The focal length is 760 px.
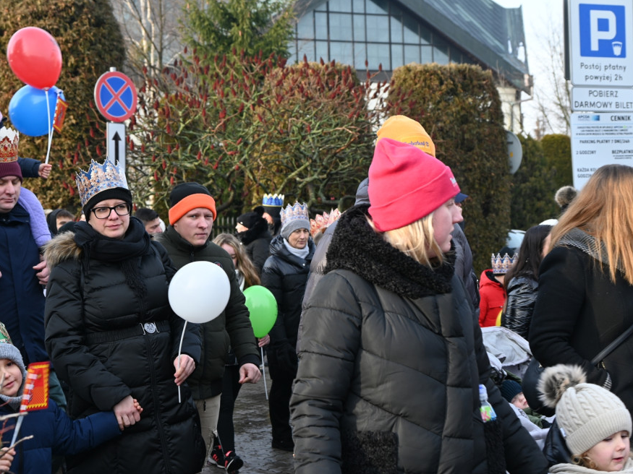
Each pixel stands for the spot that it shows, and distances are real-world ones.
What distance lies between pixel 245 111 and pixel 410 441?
10965mm

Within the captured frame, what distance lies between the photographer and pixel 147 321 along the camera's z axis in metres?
3.89

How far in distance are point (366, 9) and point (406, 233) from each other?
32.3 m

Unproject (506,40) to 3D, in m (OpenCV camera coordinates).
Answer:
(10.19, -10.56, 41.07)

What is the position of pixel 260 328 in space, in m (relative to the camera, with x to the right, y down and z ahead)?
(-0.48, 0.79, 6.56)

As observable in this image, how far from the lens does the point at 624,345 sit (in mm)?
3426

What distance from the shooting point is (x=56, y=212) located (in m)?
8.02

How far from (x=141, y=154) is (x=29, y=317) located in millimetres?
9323

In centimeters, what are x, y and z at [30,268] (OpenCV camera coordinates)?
(-168, 18, 445)

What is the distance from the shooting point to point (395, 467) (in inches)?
92.7

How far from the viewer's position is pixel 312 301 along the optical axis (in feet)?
8.24

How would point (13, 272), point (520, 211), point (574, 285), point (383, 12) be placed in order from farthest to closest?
point (383, 12) > point (520, 211) > point (13, 272) > point (574, 285)

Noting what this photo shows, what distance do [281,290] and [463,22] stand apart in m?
33.1

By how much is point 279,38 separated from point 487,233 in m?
9.72

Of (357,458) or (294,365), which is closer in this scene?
(357,458)

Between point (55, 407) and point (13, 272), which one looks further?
point (13, 272)

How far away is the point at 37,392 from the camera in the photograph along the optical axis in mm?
3405

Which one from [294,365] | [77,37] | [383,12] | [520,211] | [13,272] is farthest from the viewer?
[383,12]

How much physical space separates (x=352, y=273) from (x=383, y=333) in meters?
0.22

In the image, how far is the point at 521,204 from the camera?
58.5 feet

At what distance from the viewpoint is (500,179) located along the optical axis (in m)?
14.5

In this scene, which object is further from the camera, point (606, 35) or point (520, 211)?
point (520, 211)

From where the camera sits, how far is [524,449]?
110 inches
